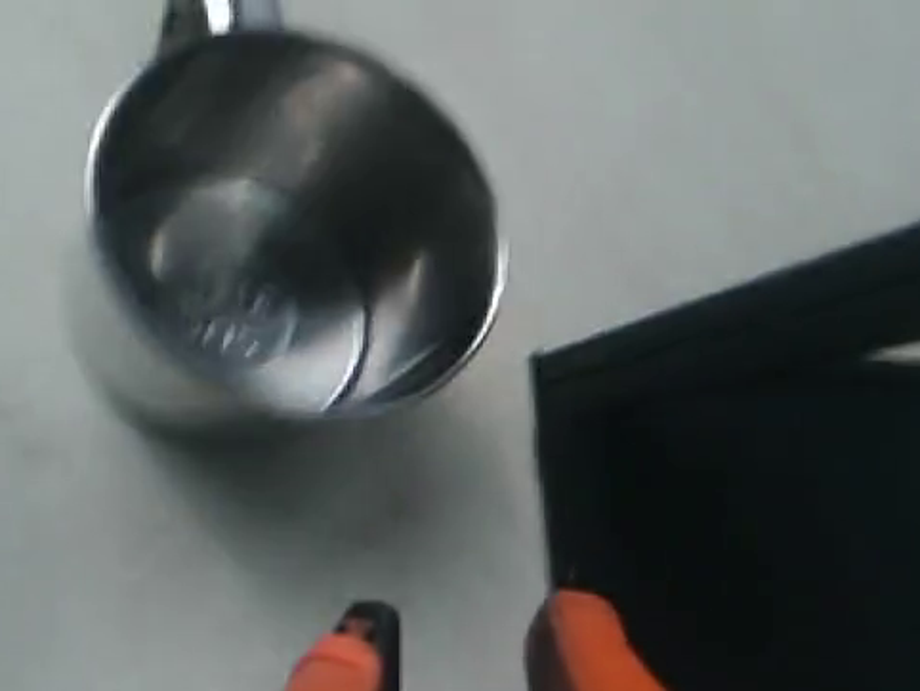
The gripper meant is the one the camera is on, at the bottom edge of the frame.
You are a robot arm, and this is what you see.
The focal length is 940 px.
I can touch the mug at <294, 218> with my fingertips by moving 4.4 cm to the left, 3.7 cm up and 13.8 cm forward.
